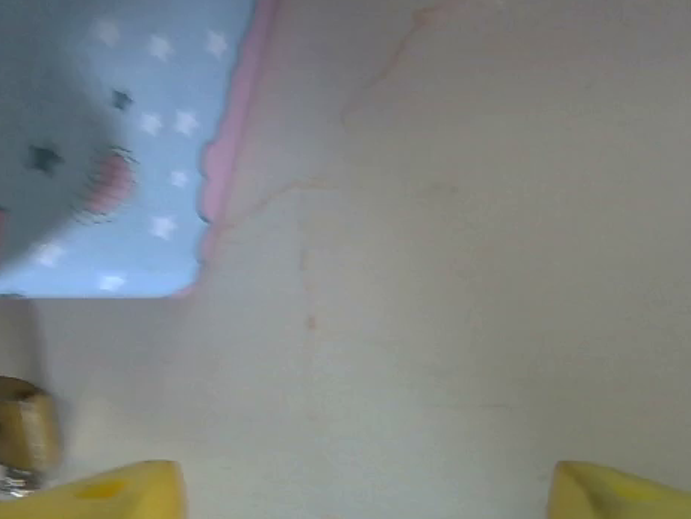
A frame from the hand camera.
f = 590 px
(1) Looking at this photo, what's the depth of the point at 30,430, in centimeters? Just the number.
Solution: 18.3
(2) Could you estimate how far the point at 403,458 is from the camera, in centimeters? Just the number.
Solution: 13.1
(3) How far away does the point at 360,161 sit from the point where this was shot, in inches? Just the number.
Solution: 5.5
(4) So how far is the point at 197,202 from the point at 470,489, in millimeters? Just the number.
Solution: 96
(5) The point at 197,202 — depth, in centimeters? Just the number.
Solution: 15.3
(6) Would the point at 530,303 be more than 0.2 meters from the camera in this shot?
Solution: No
